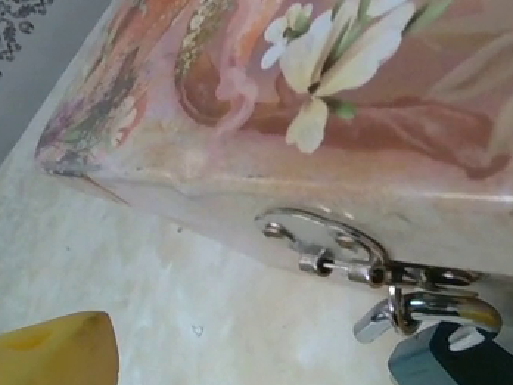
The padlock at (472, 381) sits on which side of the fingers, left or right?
Right.
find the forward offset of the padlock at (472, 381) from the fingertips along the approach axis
Approximately 0.6 centimeters.
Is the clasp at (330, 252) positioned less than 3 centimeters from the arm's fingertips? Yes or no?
Yes.
